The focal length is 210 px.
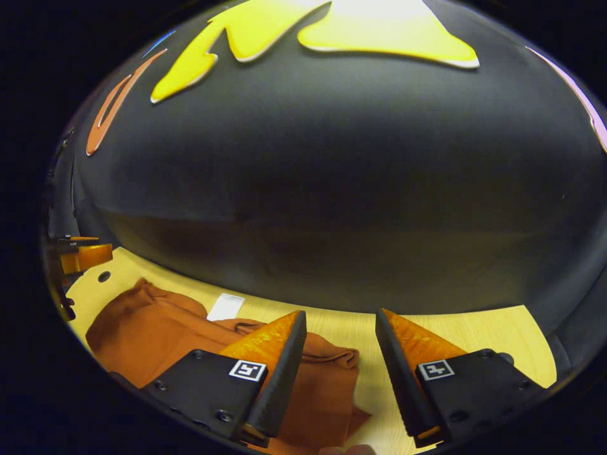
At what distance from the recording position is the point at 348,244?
0.636 feet

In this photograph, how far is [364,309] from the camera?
0.272m

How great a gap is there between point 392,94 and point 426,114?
0.100 ft

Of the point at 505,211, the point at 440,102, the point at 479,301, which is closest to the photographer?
the point at 440,102

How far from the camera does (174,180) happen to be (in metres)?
0.199

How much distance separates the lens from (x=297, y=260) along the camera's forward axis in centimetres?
22.7

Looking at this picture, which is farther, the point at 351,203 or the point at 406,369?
the point at 351,203

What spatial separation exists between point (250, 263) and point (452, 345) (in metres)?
0.237

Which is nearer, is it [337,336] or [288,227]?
[288,227]

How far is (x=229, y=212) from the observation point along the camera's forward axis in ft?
0.671

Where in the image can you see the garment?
(150,335)

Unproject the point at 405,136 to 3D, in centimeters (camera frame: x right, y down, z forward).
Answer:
(7.2, -7.9, 12.1)

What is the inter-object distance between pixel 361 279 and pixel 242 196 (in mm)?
167

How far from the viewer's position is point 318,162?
151 millimetres

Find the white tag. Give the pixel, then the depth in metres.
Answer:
(226, 306), 0.308 metres

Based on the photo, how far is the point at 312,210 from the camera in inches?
7.06

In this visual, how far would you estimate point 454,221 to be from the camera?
0.148 m

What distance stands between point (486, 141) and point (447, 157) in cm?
4.4

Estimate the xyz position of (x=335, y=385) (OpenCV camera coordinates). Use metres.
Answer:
(0.026, 0.217, 0.171)
